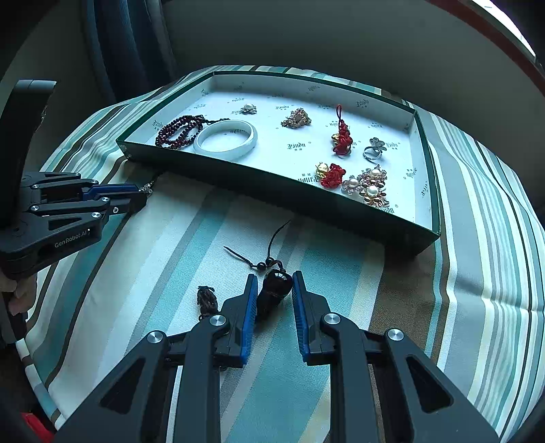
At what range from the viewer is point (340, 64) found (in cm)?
50.1

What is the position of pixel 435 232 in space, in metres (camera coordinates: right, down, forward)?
(0.113, 0.003, 0.115)

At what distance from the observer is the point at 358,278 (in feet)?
0.44

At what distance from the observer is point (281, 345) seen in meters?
0.11

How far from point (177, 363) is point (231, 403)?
6.4cm

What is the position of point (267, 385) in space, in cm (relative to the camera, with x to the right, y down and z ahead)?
(-0.5, 9.5, 10.0)

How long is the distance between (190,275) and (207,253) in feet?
0.07

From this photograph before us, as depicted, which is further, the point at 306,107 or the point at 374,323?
the point at 306,107

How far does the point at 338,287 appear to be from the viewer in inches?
5.18

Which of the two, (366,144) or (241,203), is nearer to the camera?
(241,203)

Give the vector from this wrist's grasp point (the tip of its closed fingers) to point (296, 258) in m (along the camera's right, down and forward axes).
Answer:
(0.013, -0.016, 0.014)

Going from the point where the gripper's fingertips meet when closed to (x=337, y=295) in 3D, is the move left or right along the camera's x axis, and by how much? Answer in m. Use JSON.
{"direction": "right", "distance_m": 0.040}

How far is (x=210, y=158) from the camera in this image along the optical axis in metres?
0.14

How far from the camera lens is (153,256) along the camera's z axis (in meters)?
0.14

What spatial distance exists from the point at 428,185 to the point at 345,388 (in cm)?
17.6

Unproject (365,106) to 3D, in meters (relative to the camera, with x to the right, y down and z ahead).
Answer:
(0.127, -0.172, 0.238)

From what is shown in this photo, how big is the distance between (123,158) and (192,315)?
0.22 meters

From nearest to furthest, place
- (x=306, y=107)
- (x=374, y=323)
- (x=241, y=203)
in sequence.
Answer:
(x=374, y=323) → (x=241, y=203) → (x=306, y=107)

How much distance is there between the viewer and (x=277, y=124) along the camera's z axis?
0.743 ft

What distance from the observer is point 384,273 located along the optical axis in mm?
134

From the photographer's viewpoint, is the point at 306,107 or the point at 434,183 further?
the point at 306,107

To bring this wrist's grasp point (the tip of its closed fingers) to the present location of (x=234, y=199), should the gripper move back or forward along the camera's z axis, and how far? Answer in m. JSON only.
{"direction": "forward", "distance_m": 0.040}

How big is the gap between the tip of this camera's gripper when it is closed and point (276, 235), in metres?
0.04

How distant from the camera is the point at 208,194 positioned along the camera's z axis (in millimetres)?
173

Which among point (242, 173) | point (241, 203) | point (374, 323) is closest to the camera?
point (374, 323)

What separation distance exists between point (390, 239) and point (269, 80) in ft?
0.92

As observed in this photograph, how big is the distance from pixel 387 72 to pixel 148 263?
763mm
